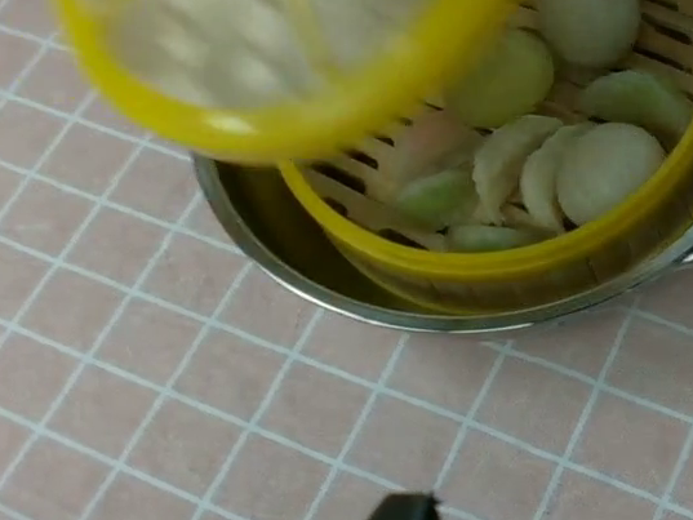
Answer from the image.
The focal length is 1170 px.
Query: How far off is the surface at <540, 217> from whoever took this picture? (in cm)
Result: That's 51.6 cm.
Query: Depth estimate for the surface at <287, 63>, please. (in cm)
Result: It's about 42.6 cm away.
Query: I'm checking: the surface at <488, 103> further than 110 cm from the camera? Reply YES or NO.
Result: NO
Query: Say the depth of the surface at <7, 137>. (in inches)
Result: It's about 27.4 in away.
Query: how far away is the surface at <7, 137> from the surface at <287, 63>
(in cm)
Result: My estimate is 31.6 cm.
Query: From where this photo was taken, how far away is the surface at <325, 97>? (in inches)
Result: The depth is 16.3 in.
